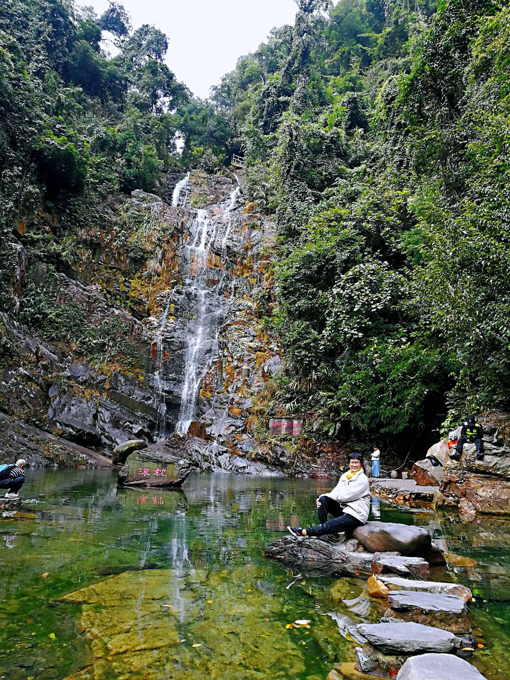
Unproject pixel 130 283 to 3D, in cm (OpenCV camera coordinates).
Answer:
(-701, -316, 2245)

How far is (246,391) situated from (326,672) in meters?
17.1

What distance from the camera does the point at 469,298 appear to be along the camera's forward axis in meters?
8.80

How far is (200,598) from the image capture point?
3016 mm

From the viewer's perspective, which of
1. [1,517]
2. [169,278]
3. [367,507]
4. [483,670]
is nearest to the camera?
[483,670]

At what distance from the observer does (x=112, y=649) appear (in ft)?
7.34

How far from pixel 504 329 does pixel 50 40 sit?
35.1 metres

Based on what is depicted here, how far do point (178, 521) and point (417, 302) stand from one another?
9233 mm

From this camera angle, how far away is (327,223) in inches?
691

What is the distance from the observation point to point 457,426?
32.2 ft

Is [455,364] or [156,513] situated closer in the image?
[156,513]

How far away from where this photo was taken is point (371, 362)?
14.1 metres

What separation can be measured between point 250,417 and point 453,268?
11.4 metres

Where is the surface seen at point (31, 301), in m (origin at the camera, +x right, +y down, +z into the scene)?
(-9.82, -1.67, 17.47)

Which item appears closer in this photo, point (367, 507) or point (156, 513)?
point (367, 507)

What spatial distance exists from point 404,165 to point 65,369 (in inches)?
707

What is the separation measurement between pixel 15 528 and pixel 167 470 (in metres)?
5.36

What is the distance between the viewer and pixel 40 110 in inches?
798

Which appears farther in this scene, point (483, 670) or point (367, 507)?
point (367, 507)

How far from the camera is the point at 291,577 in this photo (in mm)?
3682

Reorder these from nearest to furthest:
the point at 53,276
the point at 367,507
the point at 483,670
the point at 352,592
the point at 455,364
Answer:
the point at 483,670 < the point at 352,592 < the point at 367,507 < the point at 455,364 < the point at 53,276

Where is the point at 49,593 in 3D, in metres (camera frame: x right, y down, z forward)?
(-1.52, 1.88, 2.95)

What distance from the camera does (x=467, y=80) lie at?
1390 cm
